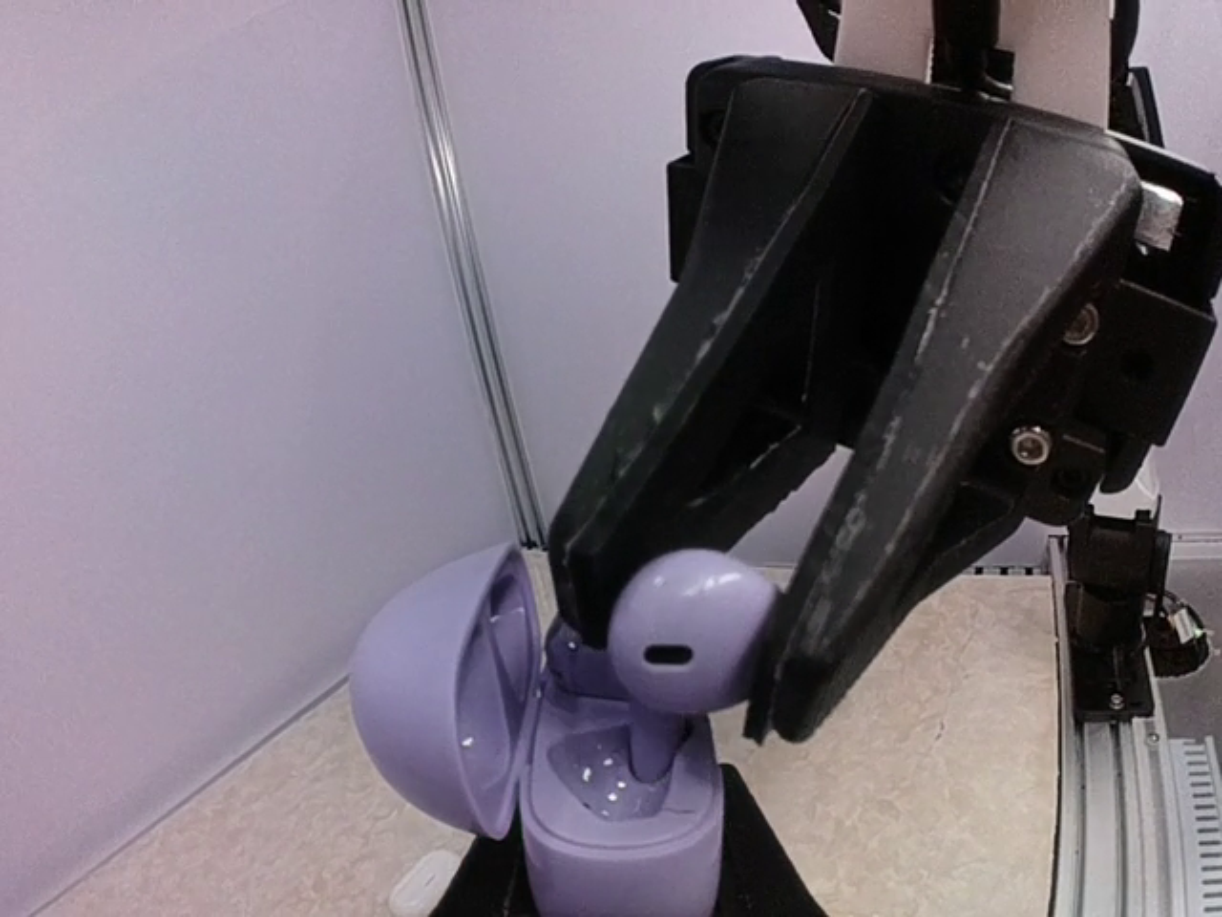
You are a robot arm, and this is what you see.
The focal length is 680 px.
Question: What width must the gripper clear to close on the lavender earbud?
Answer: 1.4 cm or so.

